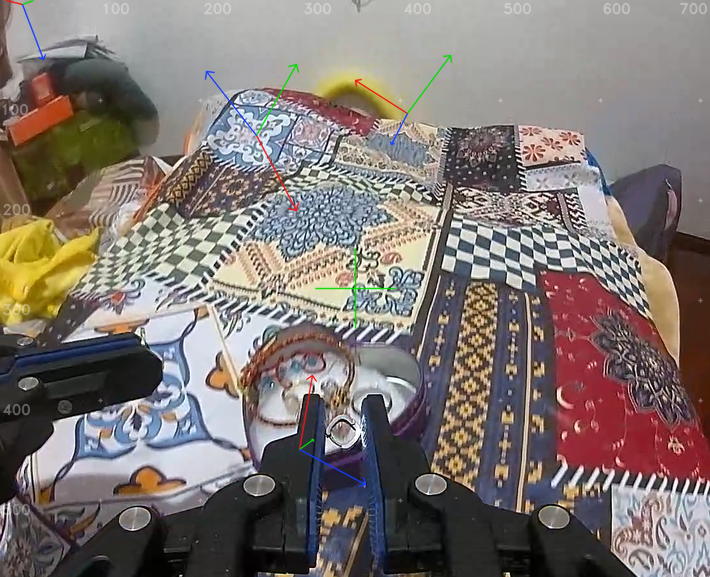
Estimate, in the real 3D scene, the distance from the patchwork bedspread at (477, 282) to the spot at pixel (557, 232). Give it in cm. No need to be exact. 16 cm
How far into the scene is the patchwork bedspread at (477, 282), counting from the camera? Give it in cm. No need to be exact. 31 cm
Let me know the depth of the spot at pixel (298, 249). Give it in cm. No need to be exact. 34 cm
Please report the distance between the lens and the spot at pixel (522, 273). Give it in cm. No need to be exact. 32 cm
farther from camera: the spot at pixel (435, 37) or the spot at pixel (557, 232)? The spot at pixel (435, 37)
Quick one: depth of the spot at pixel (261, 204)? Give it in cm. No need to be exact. 40 cm
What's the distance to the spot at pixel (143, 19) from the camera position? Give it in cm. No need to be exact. 122 cm
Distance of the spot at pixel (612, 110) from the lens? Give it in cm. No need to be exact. 110 cm
